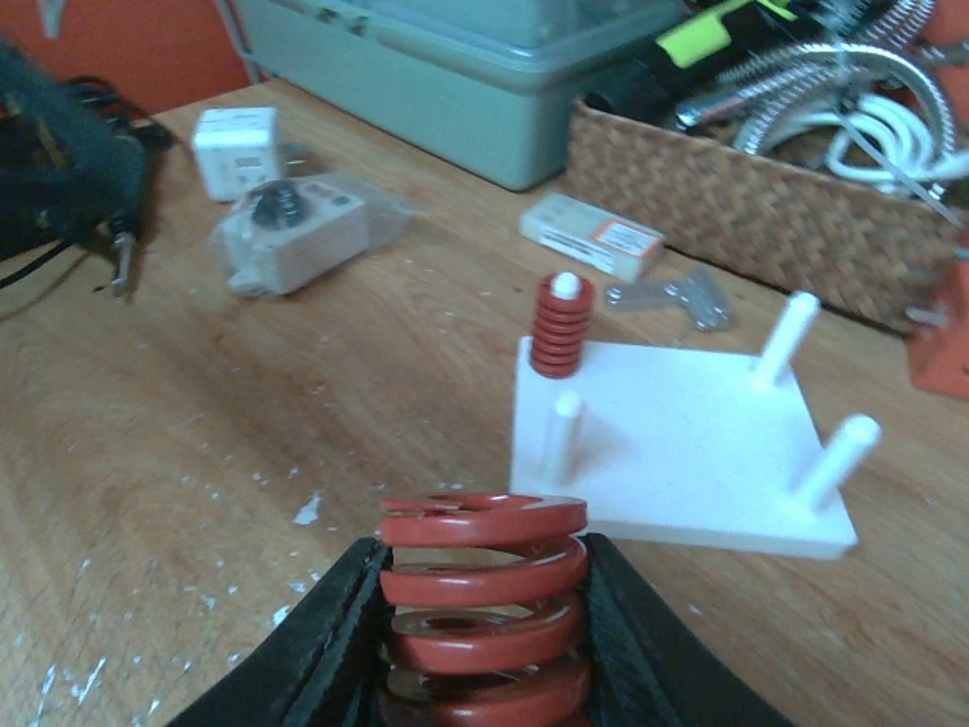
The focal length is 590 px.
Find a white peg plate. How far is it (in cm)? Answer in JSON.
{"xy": [683, 449], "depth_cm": 29.8}
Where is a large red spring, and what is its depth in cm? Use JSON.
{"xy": [482, 600], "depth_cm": 6.9}
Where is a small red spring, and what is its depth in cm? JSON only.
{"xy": [562, 327], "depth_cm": 30.3}
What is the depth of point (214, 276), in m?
0.408
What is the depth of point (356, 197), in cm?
39.3
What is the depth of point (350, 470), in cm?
30.1
